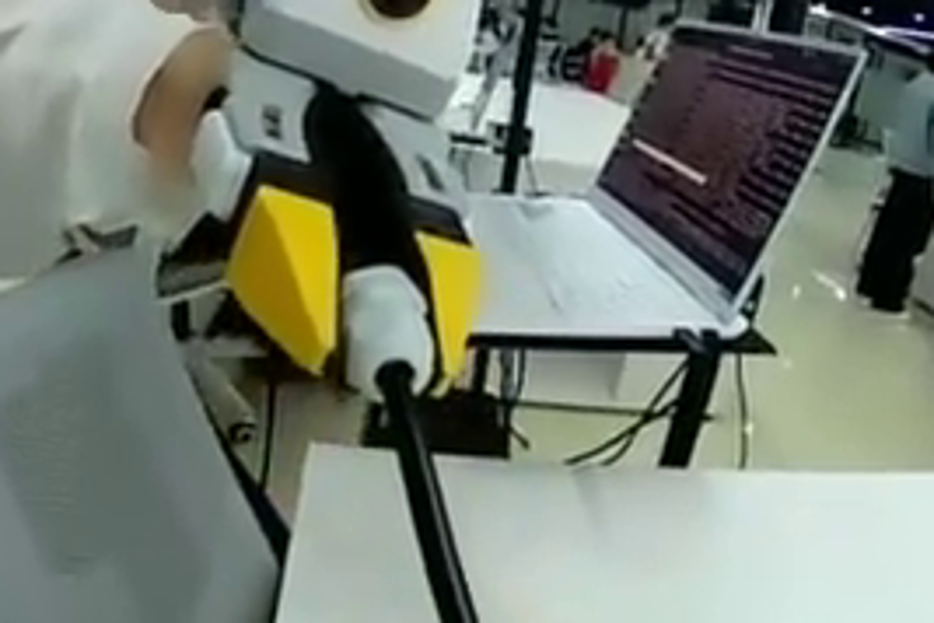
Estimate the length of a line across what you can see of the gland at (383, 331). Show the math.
Actual size: about 1.9 cm
Endpoints: (345, 334), (432, 329)
Apparent size = sqrt((432 - 345)^2 + (334 - 329)^2) = 87 px
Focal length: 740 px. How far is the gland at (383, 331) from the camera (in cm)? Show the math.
Depth = focal length * actual size / apparent size = 740 * 1.9 / 87 = 16.2 cm
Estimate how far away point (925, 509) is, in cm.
63.1
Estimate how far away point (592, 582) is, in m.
0.495
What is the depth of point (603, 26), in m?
4.759
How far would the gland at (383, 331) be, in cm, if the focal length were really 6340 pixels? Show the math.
Depth = focal length * actual size / apparent size = 6340 * 1.9 / 87 = 138.5 cm
